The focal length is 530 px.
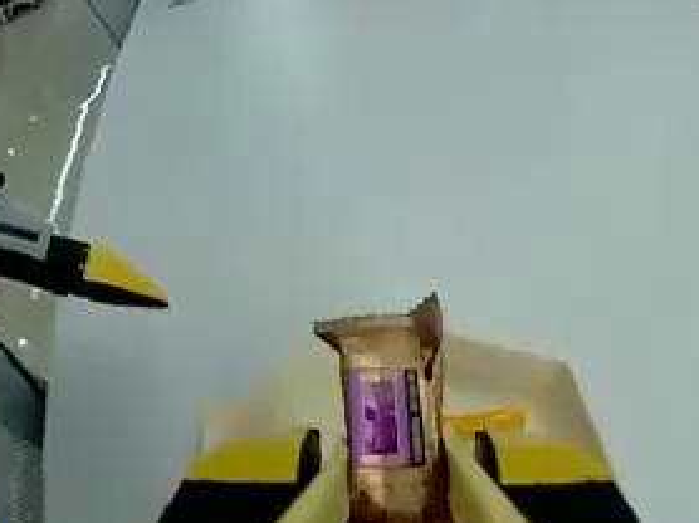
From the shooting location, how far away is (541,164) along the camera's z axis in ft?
1.511

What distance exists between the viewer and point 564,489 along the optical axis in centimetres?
8.1

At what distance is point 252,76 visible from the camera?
0.650m

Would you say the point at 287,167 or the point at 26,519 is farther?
the point at 287,167

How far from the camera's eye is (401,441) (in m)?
0.118

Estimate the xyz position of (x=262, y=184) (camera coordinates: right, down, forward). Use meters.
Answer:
(-0.079, -0.068, 0.474)

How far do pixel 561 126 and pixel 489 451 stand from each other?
0.480 m

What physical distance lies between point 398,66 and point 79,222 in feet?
1.388

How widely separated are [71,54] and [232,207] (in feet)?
12.364

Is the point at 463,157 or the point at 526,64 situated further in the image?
the point at 526,64

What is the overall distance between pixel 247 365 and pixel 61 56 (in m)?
3.946

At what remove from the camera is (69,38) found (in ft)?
11.684

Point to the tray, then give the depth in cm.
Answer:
(541, 403), 27.4 cm

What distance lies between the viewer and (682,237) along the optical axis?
0.372 m

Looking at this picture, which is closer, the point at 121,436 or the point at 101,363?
the point at 121,436

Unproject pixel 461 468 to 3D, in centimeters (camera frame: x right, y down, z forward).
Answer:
(2.1, 4.2, 9.8)

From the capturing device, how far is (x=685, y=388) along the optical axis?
27.9cm

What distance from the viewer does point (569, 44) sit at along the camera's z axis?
671mm
